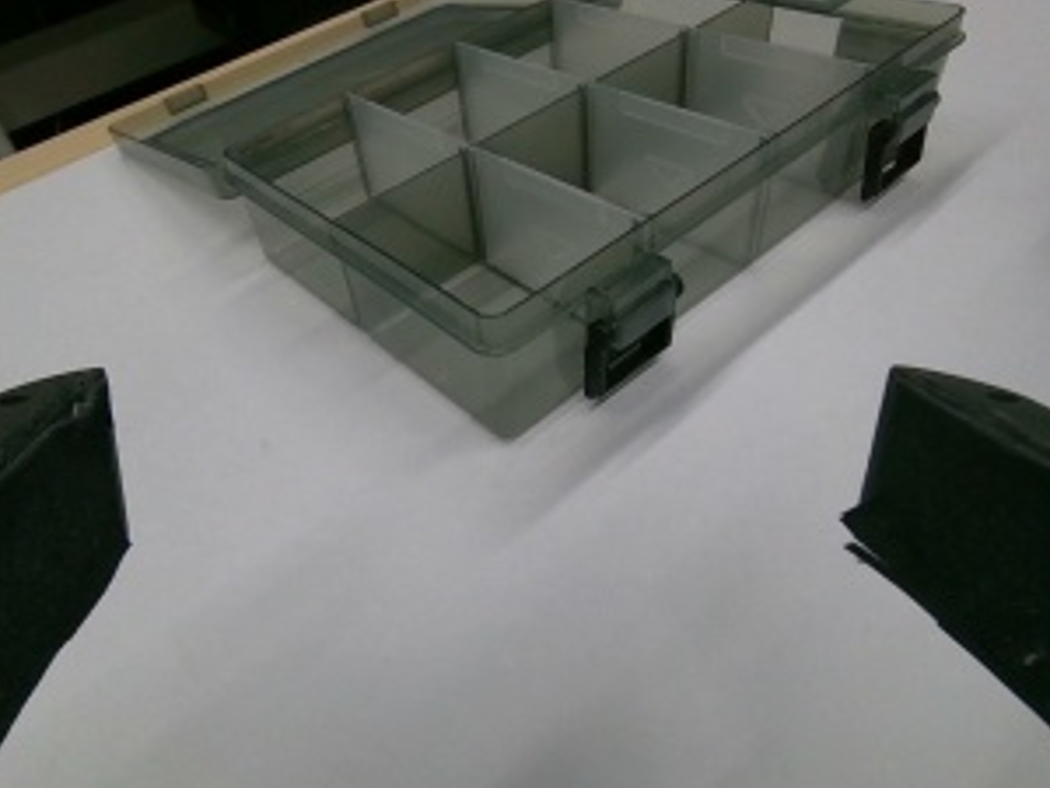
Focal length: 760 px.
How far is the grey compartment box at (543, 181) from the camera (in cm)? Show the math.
Physical size ≈ 21.6 cm
Edges: (305, 283), (956, 7)
Size in pixels = √((956 - 305)² + (283 - 7)²) = 707 px
Depth = focal length · physical size / size in pixels = 760 · 21.6 / 707 = 23.2 cm
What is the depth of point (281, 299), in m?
0.248
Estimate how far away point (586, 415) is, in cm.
19.2
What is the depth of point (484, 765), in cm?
13.7
